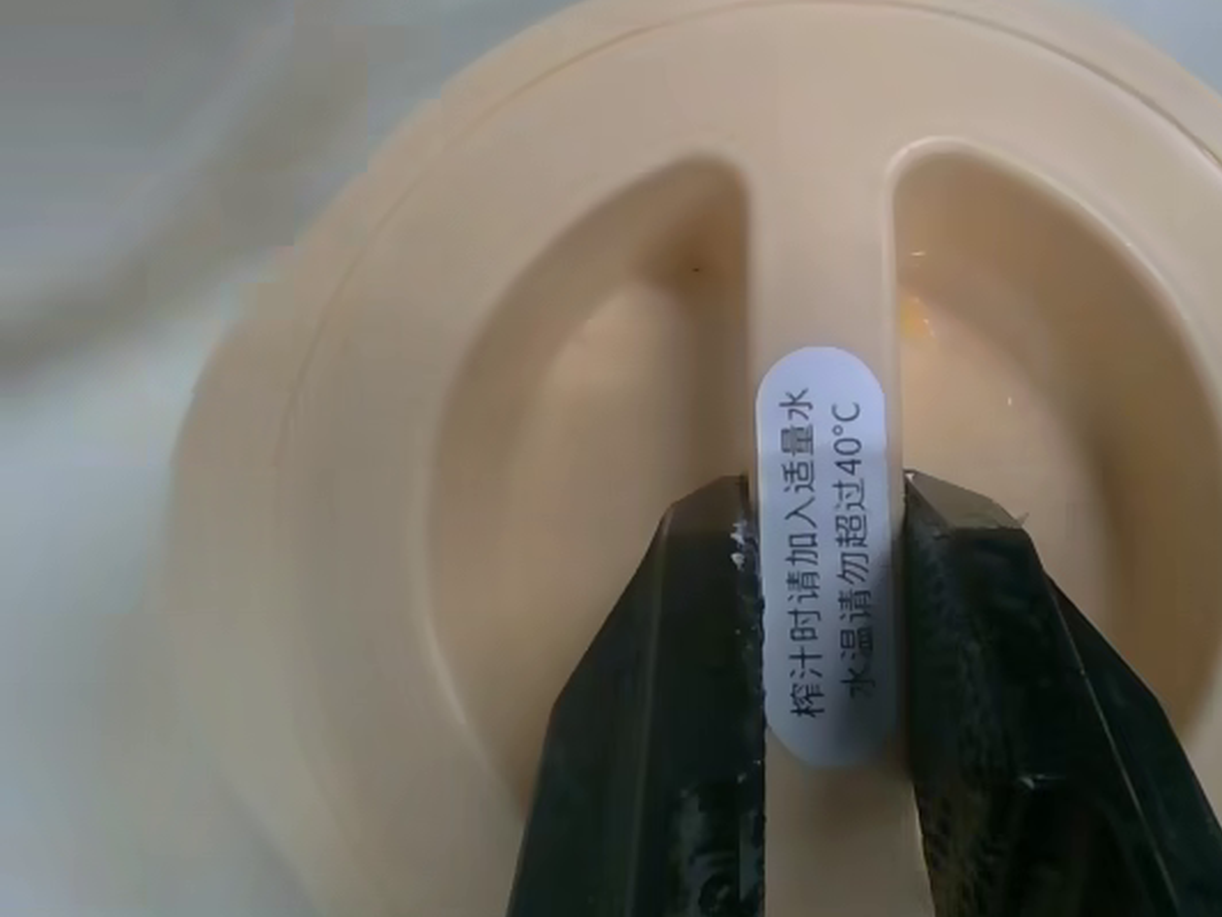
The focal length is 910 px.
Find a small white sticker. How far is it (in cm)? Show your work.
Pixel: (818, 401)
Opposite edges: (820, 347), (833, 765)
Size in pixels = √((833 − 820)² + (765 − 347)²) = 418 px
True size ≈ 4.1 cm
Depth = focal length × true size ÷ size in pixels = 910 × 4.1 ÷ 418 = 8.9 cm
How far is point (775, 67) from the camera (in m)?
0.10
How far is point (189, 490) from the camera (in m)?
0.10
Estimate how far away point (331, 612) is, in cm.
9.2
